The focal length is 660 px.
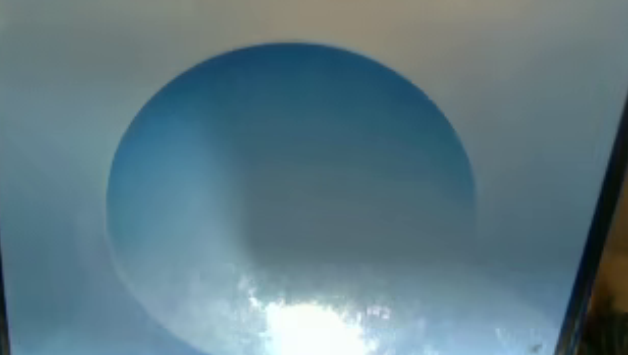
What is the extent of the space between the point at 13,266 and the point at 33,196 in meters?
0.011

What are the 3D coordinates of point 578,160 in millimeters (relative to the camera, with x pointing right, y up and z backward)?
(31, 2, -80)

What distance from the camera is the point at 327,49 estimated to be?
7.2 cm

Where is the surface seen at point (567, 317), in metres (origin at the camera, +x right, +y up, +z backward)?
(0.033, -0.018, -0.090)

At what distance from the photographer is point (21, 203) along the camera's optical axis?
0.078 metres

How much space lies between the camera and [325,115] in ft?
0.248

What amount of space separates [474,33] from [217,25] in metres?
0.028

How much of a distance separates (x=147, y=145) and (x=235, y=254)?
1.8 cm

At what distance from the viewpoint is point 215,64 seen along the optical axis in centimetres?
7.2

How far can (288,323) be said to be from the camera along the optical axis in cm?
8.8

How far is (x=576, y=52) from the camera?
2.92 inches

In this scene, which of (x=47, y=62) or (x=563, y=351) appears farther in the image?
(x=563, y=351)

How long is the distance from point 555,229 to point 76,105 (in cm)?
5.9

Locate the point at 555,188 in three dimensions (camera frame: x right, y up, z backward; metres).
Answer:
(0.029, -0.001, -0.081)

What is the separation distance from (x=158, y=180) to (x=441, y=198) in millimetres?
34

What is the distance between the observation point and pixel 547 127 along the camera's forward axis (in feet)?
0.256

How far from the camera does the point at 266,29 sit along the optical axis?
71mm

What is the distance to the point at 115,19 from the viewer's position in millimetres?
69

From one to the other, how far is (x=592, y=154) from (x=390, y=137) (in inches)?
0.94
